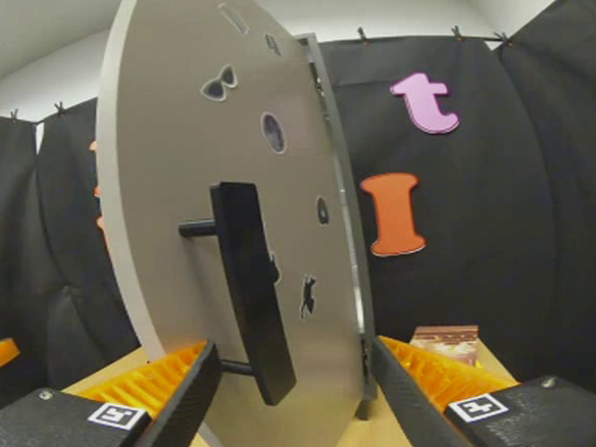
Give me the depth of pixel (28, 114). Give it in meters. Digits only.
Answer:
1.866
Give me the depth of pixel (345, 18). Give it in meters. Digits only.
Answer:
1.719
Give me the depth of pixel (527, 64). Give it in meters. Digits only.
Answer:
0.889
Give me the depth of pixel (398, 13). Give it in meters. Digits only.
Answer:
1.688
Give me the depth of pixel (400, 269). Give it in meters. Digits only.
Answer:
1.051
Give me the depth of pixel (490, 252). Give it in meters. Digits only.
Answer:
0.979
